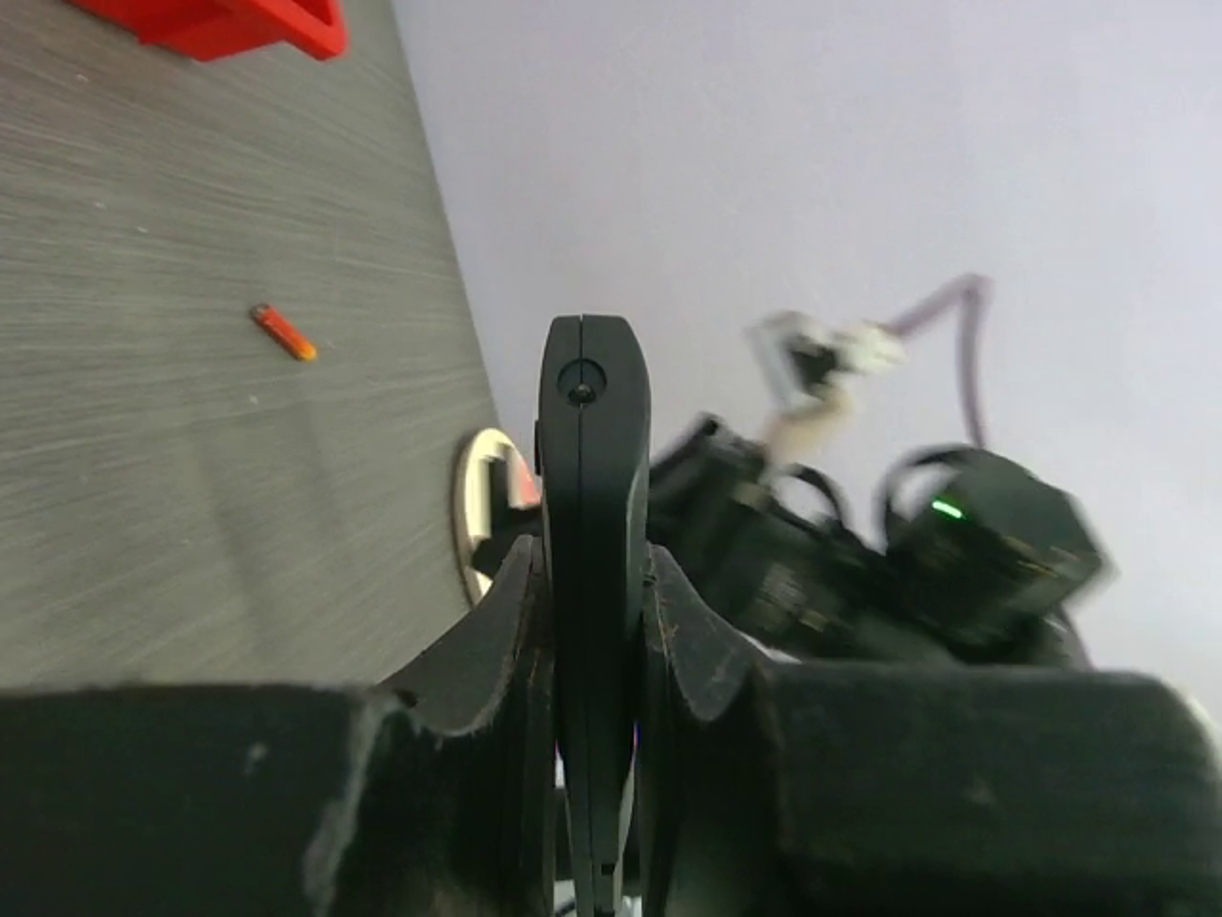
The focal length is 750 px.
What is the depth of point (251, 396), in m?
0.38
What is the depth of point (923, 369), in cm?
73.0
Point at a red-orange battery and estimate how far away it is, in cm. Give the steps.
Location: (270, 319)
Endpoints: (257, 308), (312, 358)
Size in the image = √((312 - 257)² + (358 - 308)²) = 74 px
Physical size ≈ 4.1 cm
Distance = focal length · physical size / size in the image = 750 · 4.1 / 74 = 41.6 cm
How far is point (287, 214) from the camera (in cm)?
44.7
